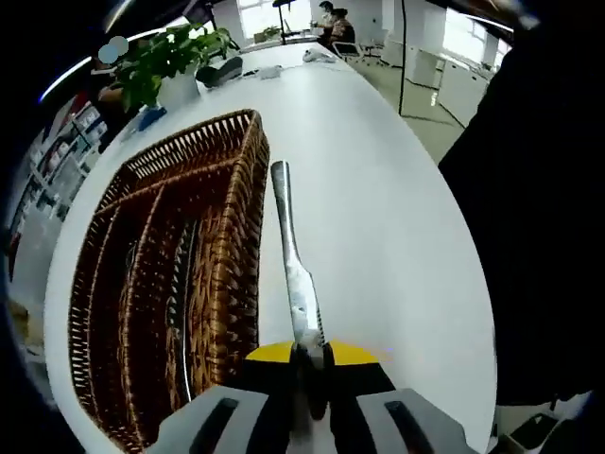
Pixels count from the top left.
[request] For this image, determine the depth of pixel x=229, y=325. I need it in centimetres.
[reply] 8.8
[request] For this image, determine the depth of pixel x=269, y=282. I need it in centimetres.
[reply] 14.0
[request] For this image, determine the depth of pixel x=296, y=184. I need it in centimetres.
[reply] 18.1
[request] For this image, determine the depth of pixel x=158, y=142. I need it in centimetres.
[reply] 17.9
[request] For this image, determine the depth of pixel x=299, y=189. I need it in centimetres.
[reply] 17.8
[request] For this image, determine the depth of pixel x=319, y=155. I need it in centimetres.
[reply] 19.9
